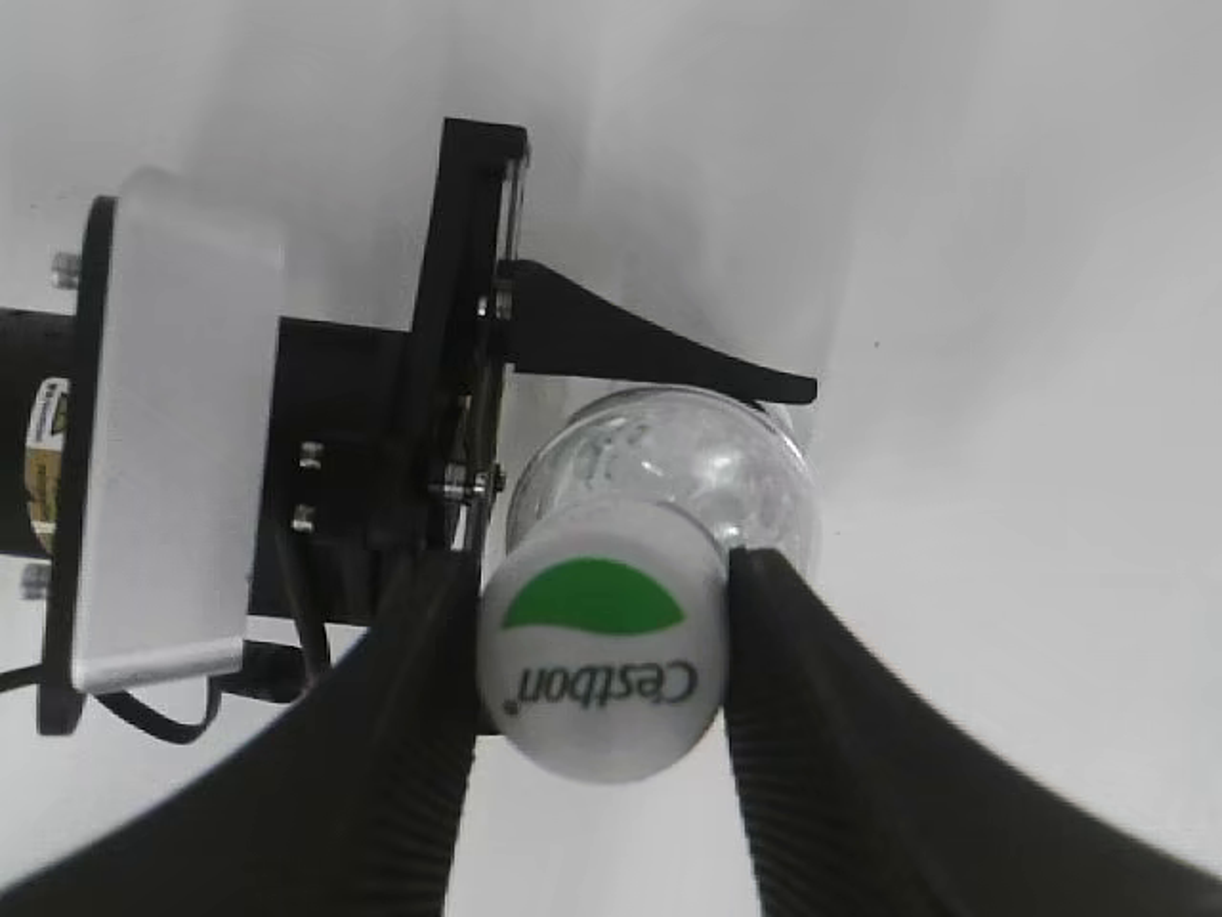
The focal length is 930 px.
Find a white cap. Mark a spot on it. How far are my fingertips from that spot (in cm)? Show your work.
Where the fingertips would meet: pixel (607, 620), depth ~ 12.1 cm
White cap: pixel (604, 654), depth ~ 10.4 cm
Forward = object depth - fingertip depth = 10.4 - 12.1 = -1.7 cm
Right of the fingertips ~ 0.0 cm
Down from the fingertips ~ 0.0 cm
Total distance = sqrt(forward**2 + right**2 + down**2) = sqrt((-1.7)**2 + 0.0**2 + 0.0**2) = 1.7 cm
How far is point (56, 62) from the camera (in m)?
0.287
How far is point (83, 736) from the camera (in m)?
0.312
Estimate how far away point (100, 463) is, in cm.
11.9
